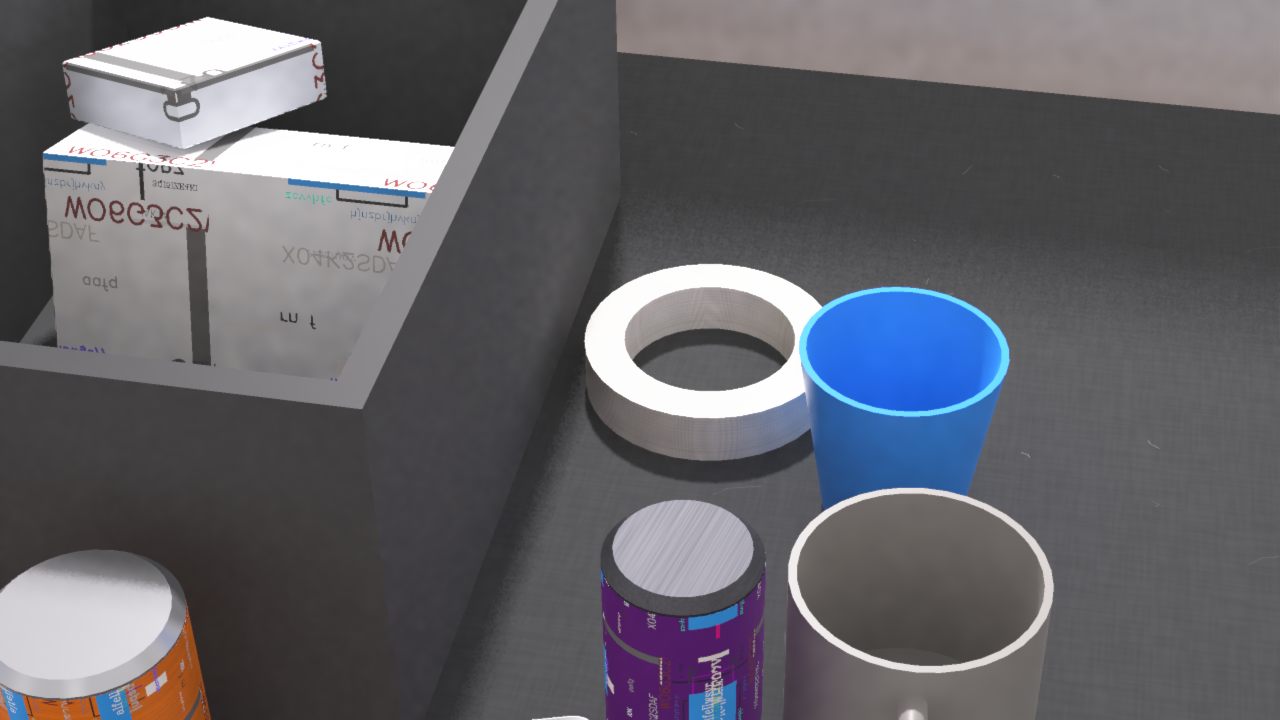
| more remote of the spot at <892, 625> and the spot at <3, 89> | The spot at <3, 89>. |
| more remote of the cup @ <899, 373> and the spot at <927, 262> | The spot at <927, 262>. |
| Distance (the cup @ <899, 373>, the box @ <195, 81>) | 0.325 meters. |
